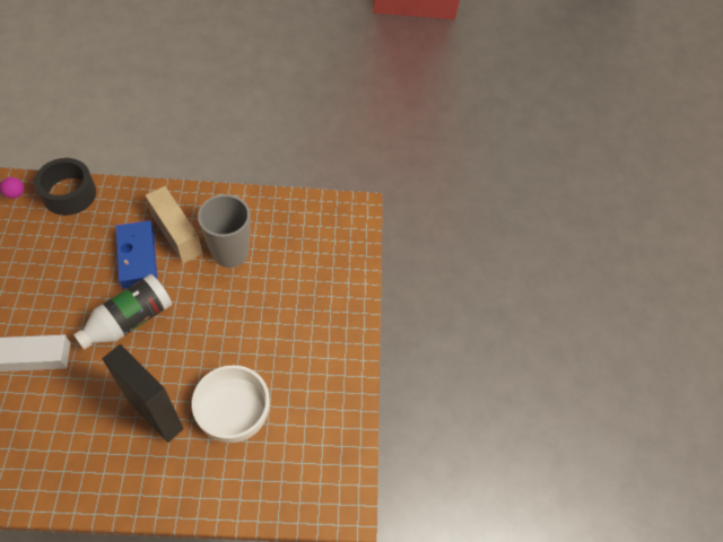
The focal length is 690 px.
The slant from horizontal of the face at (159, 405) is 90 degrees.
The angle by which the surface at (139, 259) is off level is 0 degrees.
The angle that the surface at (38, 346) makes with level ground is 0 degrees.
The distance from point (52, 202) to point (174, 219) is 23.3 cm.
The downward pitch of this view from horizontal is 59 degrees.
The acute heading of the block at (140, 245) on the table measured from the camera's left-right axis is 77 degrees.
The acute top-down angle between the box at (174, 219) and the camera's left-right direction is 55 degrees.
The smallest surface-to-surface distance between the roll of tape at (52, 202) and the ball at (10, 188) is 2.9 cm.
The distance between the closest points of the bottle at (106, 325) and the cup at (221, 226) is 10.5 cm.
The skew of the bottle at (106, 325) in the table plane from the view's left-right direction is 41 degrees.
